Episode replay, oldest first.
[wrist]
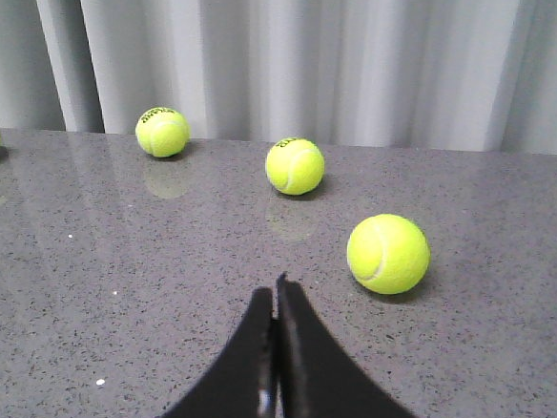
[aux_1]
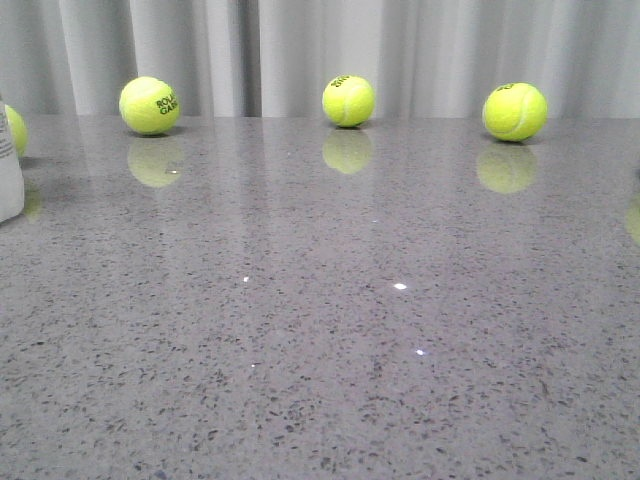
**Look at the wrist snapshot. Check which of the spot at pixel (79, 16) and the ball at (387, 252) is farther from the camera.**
The spot at pixel (79, 16)

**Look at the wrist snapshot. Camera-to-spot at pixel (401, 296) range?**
About 39.5 centimeters

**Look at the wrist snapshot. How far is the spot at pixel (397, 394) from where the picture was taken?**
About 31.4 centimeters

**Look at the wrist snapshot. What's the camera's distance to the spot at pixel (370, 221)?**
About 39.0 centimeters

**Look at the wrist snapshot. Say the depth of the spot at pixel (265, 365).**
About 8.1 centimeters

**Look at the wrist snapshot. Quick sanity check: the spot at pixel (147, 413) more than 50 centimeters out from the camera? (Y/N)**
N

